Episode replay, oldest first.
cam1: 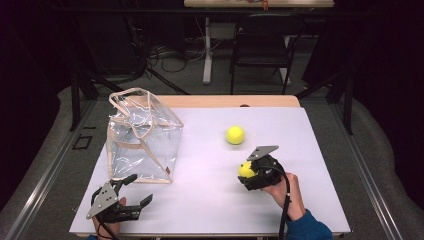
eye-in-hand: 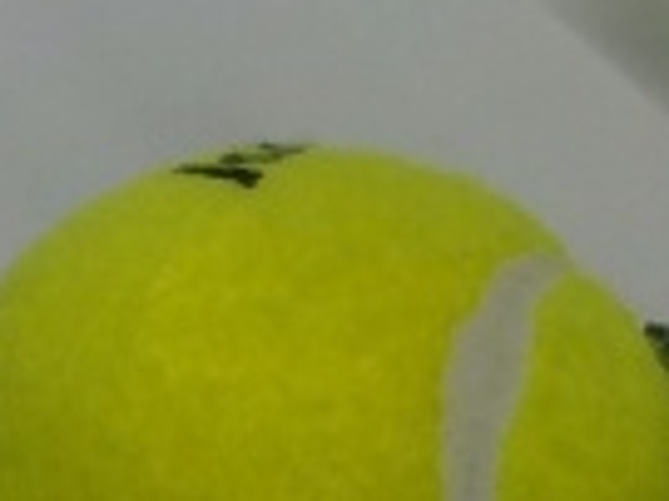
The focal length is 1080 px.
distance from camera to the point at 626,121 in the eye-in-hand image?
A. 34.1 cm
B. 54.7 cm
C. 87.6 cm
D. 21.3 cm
D.

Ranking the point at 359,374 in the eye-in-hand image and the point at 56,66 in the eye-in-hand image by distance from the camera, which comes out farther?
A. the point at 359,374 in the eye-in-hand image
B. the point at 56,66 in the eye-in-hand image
B.

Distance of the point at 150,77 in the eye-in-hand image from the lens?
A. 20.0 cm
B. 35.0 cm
A.

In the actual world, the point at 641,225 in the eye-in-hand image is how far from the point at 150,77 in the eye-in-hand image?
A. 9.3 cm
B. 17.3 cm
A.

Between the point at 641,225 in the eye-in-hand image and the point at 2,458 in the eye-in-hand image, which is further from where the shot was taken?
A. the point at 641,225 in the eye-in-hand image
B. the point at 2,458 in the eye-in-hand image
A.

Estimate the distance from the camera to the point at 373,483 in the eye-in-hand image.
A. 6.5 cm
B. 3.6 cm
A.

